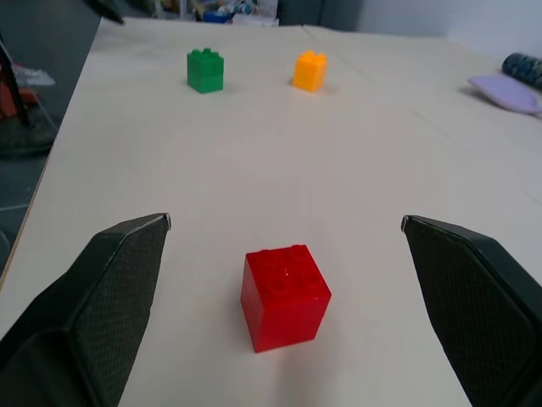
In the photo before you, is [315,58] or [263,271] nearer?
[263,271]

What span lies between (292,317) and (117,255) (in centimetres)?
9.1

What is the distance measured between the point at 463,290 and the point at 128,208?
0.637 ft

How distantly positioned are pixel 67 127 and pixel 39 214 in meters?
0.111

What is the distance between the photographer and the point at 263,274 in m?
0.144

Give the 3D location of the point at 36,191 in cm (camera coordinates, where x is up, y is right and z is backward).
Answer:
(0.8, -15.3, -21.5)

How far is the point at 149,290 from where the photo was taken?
8.6 centimetres

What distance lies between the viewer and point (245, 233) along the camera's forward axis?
0.209 meters

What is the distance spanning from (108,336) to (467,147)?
386 mm

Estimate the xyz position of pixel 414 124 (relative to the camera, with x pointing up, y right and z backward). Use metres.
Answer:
(0.091, 0.164, -0.383)

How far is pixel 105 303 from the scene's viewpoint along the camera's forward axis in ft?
0.201

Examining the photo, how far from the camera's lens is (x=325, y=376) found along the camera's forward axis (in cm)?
14.8

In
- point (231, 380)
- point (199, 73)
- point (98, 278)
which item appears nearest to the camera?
point (98, 278)

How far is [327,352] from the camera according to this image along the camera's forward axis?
0.513 ft

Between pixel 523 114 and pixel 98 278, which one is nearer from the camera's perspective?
pixel 98 278

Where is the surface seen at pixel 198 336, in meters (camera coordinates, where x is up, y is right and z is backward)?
(-0.061, -0.033, -0.154)

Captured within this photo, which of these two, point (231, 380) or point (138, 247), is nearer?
point (138, 247)

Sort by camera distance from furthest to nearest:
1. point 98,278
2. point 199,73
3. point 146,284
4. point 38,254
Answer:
point 199,73
point 38,254
point 146,284
point 98,278

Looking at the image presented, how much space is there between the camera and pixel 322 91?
42.5 cm

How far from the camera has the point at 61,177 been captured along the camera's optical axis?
22.7cm

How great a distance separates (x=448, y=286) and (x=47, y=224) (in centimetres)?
20.8

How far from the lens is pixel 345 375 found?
0.487ft

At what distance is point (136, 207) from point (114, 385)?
163 mm
